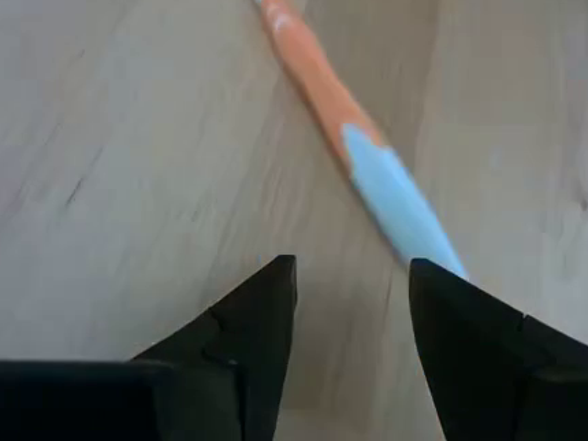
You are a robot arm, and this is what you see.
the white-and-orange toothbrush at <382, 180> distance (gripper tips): 31 millimetres
